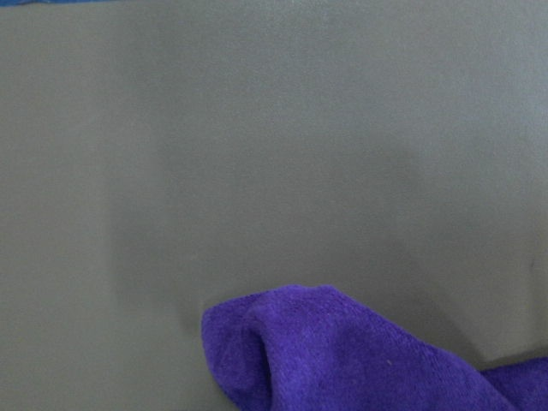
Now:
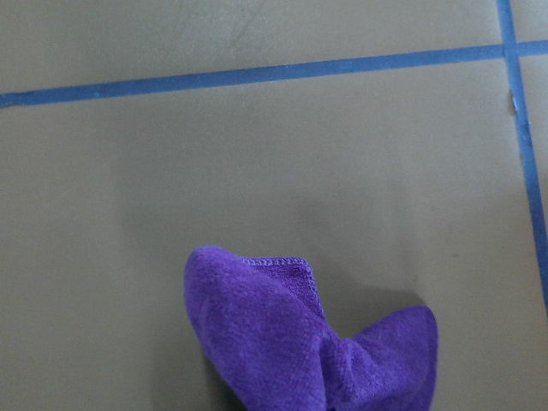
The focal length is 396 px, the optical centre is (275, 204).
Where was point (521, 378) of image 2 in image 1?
out of view
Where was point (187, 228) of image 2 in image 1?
[240, 173]
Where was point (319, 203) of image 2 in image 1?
[414, 154]
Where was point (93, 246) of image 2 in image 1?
[125, 186]
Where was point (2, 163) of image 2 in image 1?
[20, 76]
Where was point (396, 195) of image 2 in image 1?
[518, 152]
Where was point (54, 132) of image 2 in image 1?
[84, 39]
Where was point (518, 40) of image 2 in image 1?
out of view
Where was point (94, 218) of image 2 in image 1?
[127, 152]
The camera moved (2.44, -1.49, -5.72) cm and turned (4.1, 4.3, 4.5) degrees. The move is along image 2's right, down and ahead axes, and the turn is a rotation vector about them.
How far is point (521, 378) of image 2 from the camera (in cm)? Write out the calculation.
In image 1: out of view, so can't triangulate
Depth ≈ 27.0 cm
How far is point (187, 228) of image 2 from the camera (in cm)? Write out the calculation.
In image 1: (240, 173)
Lens distortion: small
Without the rotation = (240, 173) rotated by (-4.1, -4.3, -4.5) degrees = (209, 205)
Disparity in y = 205 - 228 = -23 px
Pixels from centre = 205 - 204 = 1 px
Depth = (focal length * move down - pixels from centre * move ahead) / disparity = (396 * (-1.49) - 1 * (-5.72)) / (-23) = (-590.04 - (-5.72)) / (-23) = -584.32 / (-23) = 25.4 cm
